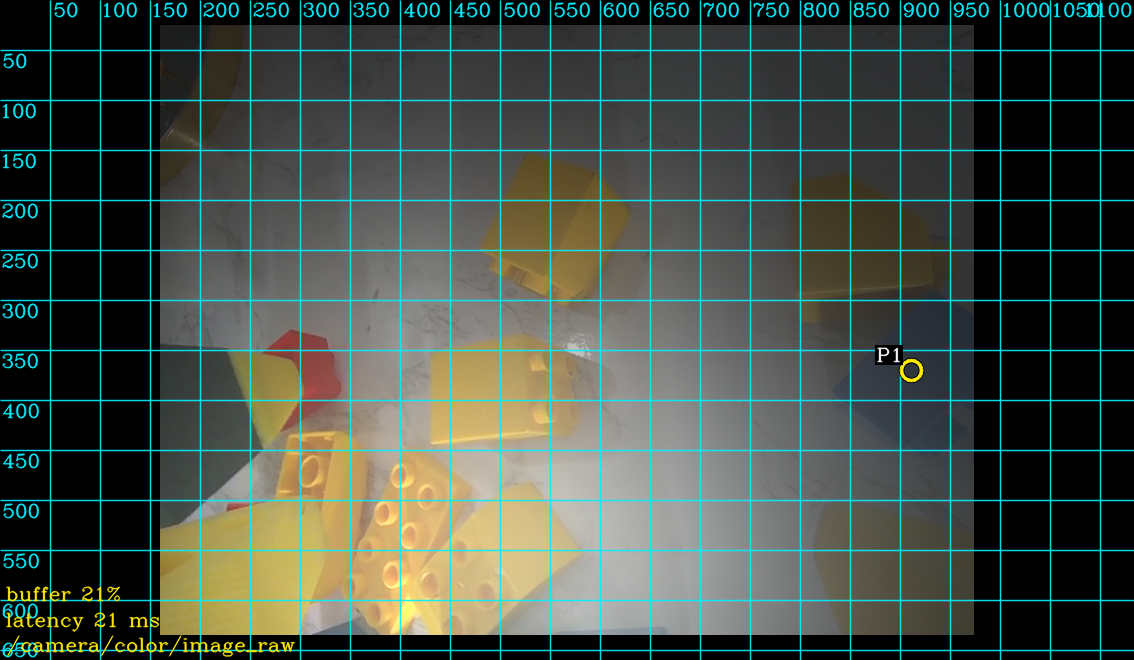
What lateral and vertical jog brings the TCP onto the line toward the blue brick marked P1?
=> right 7.5 centimetres, up 1.8 centimetres
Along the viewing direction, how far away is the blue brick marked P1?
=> 11.0 centimetres
